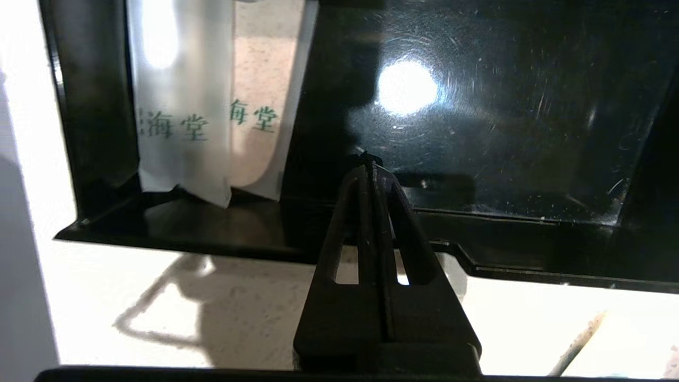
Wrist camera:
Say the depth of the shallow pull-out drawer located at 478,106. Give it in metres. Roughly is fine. approximately 0.16 metres
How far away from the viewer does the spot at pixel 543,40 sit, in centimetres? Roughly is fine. approximately 15 centimetres
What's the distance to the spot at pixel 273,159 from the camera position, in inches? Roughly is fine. approximately 7 inches
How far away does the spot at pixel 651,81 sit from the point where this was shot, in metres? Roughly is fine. approximately 0.15 metres
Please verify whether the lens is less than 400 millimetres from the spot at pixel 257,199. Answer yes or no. yes
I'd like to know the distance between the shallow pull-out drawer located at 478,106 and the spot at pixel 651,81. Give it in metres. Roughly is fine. approximately 0.08 metres
